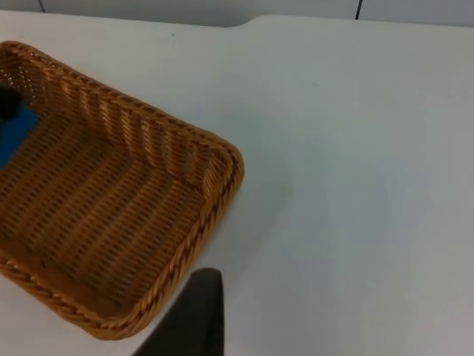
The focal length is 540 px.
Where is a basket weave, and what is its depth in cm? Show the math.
Position in the image: (99, 214)
Endpoints: (26, 290), (120, 94)
Span in the image = √((120 - 26)² + (290 - 94)²) = 217 px
Real span ≈ 19.6 cm
Depth = focal length · real span / span in the image = 540 · 19.6 / 217 = 48.8 cm
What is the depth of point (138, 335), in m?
0.454
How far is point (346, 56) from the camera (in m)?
0.649
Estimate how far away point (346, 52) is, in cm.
65.2
